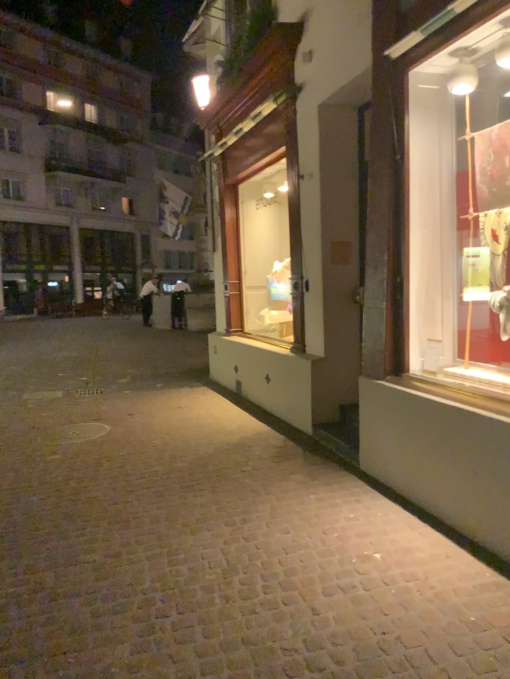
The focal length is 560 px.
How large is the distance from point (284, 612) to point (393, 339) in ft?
6.72

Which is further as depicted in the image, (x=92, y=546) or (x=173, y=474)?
(x=173, y=474)

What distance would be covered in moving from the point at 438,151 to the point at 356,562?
262 centimetres

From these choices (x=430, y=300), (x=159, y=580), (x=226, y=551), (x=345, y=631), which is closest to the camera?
(x=345, y=631)

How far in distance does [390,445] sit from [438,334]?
2.67 feet

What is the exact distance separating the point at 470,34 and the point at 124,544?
3.38 meters

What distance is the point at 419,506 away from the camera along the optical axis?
3439 mm

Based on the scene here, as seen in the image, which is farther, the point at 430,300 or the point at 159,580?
the point at 430,300

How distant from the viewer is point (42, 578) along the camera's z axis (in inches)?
114

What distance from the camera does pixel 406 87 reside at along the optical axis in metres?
3.69

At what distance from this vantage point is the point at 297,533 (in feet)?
10.4

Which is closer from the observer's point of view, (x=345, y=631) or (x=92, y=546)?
(x=345, y=631)

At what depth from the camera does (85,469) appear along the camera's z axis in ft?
14.7

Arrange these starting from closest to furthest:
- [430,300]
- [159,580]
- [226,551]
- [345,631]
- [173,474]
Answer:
1. [345,631]
2. [159,580]
3. [226,551]
4. [430,300]
5. [173,474]

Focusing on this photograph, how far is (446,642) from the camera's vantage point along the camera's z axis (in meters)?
2.20

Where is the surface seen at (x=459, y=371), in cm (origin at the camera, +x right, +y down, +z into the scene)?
(131, 25, 357)

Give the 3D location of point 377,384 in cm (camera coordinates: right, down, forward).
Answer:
(85, 36, 385)

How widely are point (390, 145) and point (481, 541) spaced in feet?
8.16

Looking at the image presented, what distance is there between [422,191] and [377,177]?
0.32 m

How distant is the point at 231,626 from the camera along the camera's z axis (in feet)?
7.88

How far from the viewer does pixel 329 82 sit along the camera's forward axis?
14.9 ft

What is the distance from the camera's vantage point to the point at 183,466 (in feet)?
14.5

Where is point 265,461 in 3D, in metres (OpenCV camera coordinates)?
(0.09, 1.03, 4.45)
